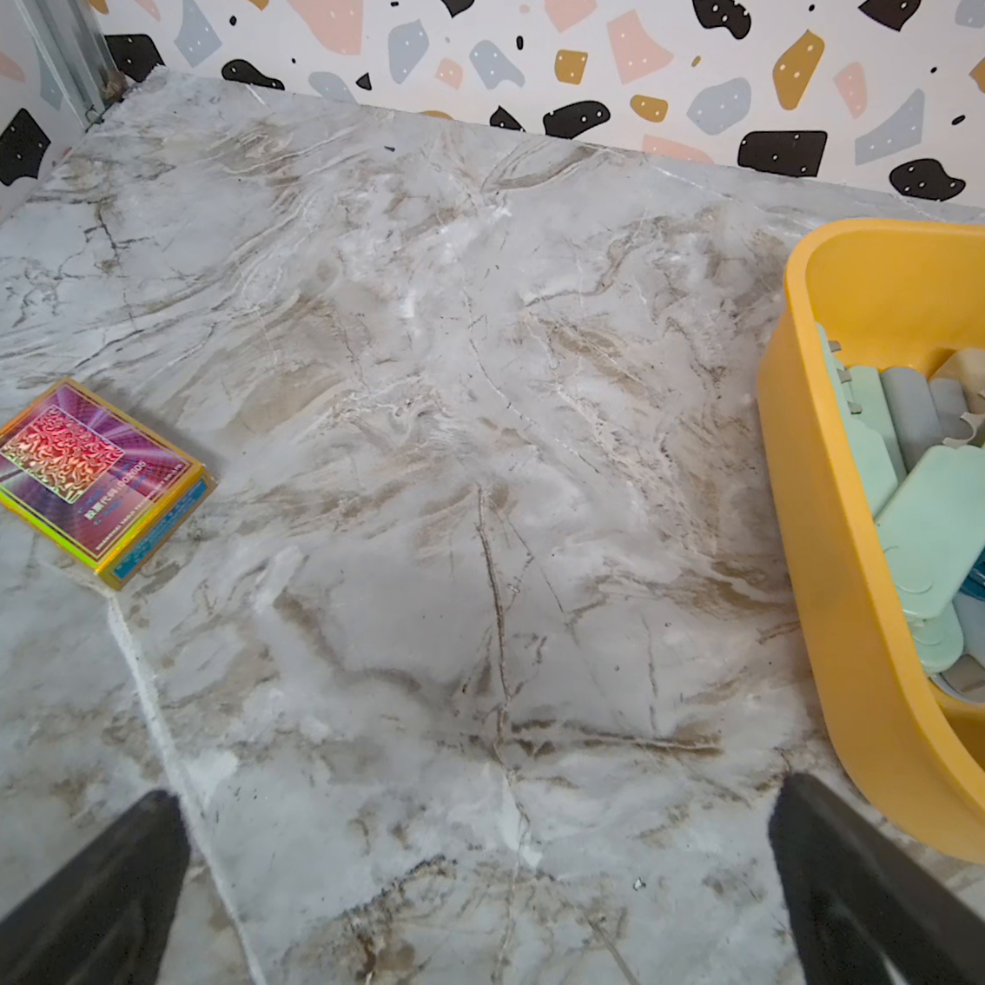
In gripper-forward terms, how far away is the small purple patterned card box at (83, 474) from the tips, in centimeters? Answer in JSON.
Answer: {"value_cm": 16.3}
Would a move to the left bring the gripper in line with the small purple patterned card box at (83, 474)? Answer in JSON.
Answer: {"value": true}
